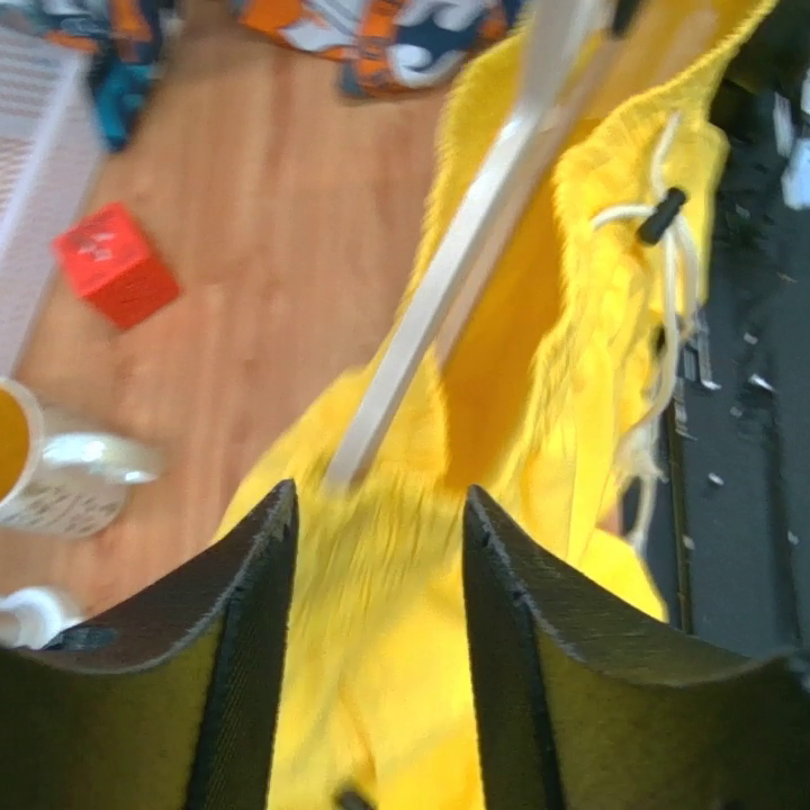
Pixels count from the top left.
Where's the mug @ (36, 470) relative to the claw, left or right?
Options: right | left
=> left
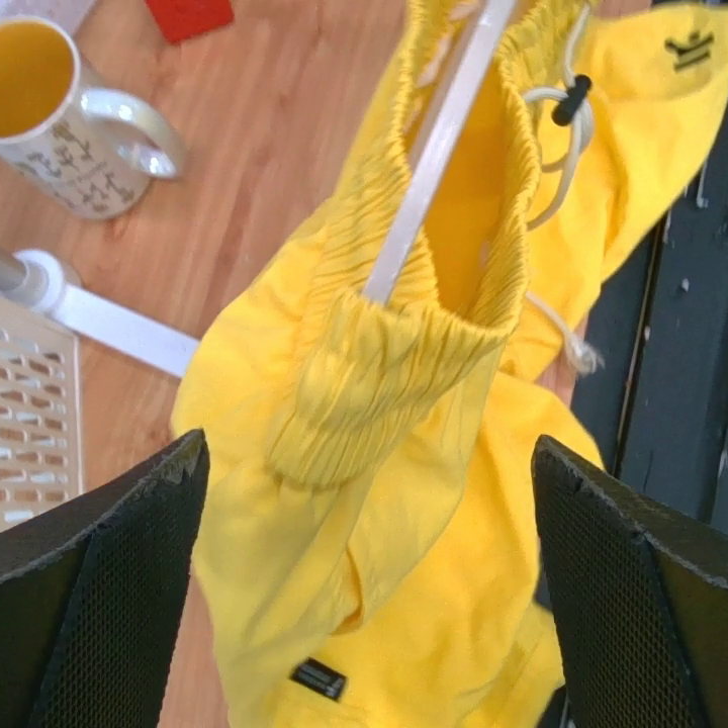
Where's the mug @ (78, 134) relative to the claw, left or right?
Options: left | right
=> left
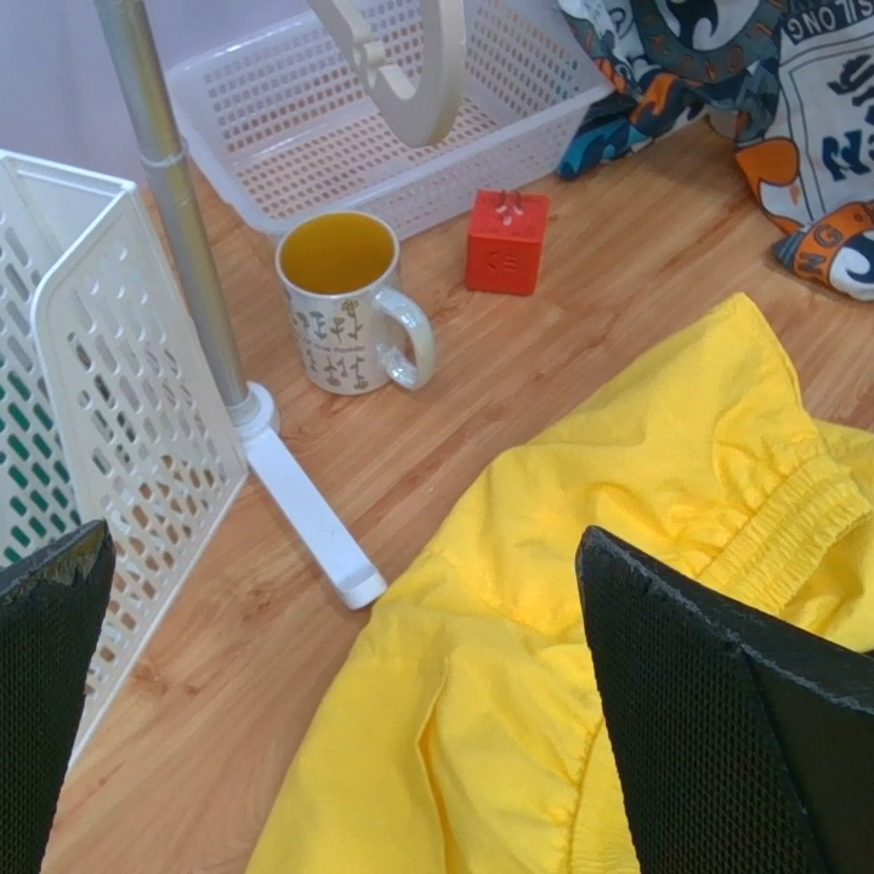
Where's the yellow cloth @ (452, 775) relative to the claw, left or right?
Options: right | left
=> right
